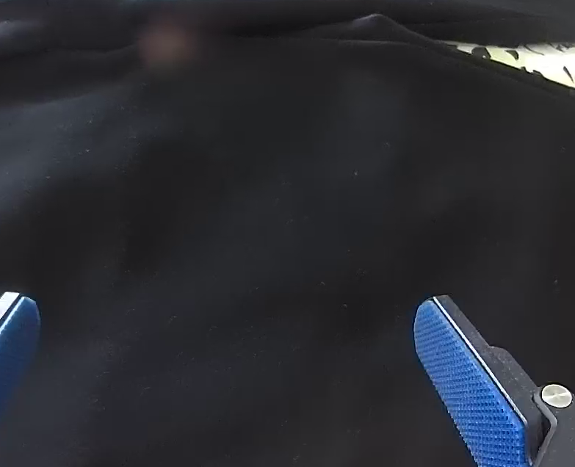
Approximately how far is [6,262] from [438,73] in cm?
19.3

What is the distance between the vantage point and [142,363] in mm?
122

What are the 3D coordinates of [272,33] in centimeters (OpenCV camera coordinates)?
(-0.5, -8.8, 18.8)

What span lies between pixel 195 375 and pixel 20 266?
68 mm

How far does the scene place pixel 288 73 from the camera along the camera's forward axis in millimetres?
180

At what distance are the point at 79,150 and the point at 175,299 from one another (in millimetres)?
70

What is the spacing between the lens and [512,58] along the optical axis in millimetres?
224

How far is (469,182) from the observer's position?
0.170 meters

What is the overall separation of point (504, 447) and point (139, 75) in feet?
0.592

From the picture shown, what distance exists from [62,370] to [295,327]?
7.0 cm

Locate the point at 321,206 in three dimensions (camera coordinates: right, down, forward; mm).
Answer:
(12, -9, 154)

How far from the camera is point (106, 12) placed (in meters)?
0.177

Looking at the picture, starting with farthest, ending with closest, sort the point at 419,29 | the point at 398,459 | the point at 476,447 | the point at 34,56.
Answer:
the point at 419,29 > the point at 34,56 > the point at 398,459 > the point at 476,447

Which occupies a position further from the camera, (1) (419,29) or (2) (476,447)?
(1) (419,29)

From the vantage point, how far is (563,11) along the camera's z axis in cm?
27.2

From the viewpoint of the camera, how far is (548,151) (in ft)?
0.606

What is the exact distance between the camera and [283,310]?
0.136 m

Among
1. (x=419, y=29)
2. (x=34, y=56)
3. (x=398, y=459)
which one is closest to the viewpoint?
(x=398, y=459)

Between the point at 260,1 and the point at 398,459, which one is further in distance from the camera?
the point at 260,1

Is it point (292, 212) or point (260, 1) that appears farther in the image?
point (260, 1)

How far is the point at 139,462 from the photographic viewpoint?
109 millimetres

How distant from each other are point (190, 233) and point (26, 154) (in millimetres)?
77

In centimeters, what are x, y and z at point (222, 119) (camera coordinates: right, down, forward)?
(-2.4, -4.2, 16.3)
